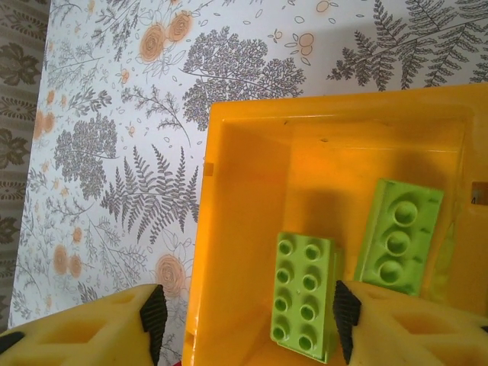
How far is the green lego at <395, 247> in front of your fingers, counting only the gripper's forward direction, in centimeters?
About 5.2 cm
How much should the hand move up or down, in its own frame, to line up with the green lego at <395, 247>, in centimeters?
2.2 cm down
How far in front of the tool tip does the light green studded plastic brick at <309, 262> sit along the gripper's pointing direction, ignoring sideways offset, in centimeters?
About 6.0 cm
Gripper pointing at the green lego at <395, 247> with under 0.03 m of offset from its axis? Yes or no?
No
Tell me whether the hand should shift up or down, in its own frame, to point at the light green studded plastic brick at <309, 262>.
Down
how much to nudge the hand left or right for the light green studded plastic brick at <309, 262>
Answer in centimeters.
3.4 cm right
